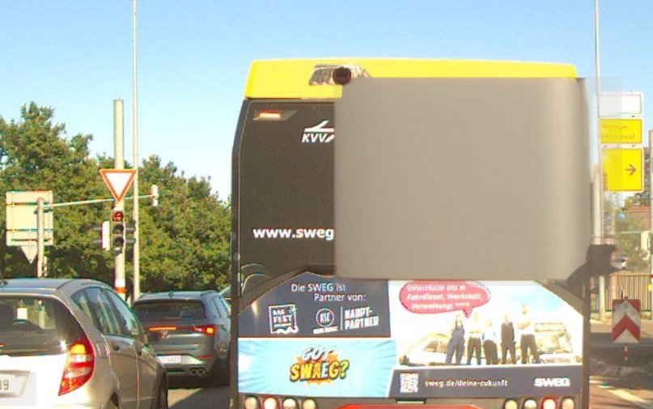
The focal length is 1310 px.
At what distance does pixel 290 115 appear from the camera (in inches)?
360

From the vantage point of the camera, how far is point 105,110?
29978mm

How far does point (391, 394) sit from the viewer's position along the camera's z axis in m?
8.99

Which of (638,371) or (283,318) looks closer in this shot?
(283,318)

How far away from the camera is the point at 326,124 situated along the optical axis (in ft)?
29.8

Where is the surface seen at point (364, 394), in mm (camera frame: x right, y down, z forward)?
(260, 1245, 8973)

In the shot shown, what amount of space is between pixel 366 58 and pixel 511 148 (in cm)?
117

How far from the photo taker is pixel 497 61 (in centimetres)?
917

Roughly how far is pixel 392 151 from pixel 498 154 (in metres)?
0.74

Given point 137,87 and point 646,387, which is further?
point 137,87

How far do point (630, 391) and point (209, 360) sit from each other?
620cm

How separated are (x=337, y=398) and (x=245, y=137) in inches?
71.8

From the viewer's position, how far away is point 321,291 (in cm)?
903

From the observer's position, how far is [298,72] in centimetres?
922

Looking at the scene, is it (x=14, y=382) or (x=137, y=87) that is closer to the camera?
(x=14, y=382)

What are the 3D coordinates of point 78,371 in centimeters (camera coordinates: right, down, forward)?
(-198, 127, 1054)

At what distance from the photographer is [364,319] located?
29.5ft

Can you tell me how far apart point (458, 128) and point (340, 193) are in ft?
3.02

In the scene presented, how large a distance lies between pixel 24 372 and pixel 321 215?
9.72ft

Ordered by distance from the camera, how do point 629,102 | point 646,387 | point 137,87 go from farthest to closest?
point 137,87 > point 629,102 > point 646,387

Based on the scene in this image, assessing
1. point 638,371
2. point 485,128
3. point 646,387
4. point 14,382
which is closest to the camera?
point 485,128

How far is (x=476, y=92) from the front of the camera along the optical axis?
358 inches

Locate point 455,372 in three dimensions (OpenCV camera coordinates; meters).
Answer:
(0.90, 1.10, 8.97)
